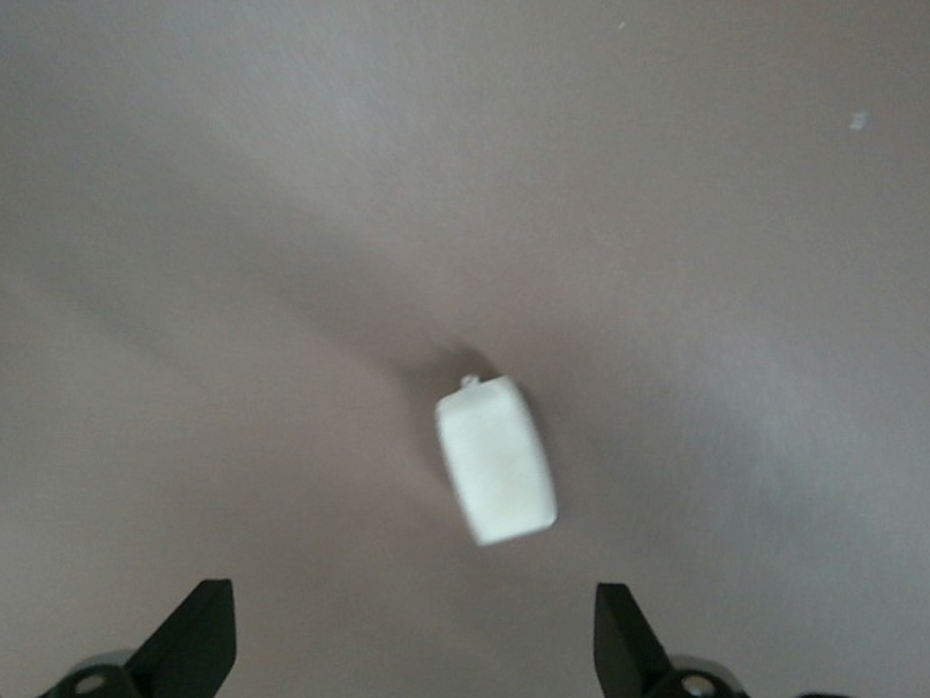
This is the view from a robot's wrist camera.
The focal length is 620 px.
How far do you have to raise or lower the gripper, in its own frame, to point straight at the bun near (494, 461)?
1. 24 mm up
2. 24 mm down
1.
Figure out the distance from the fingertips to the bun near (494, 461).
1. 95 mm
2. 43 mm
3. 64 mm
1.
